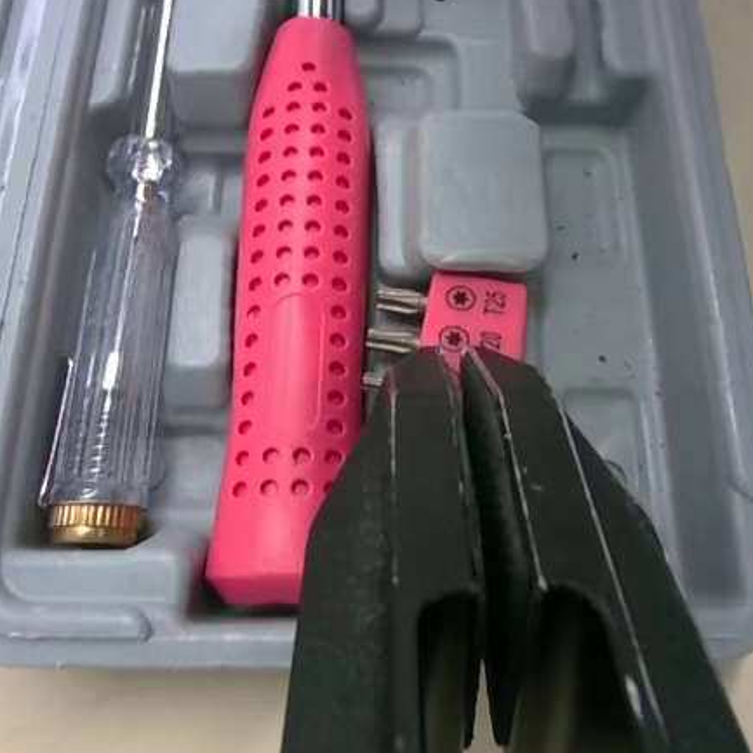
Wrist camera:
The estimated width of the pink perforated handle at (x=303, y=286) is 2.2cm.
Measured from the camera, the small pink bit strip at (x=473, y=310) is 11.5cm away.
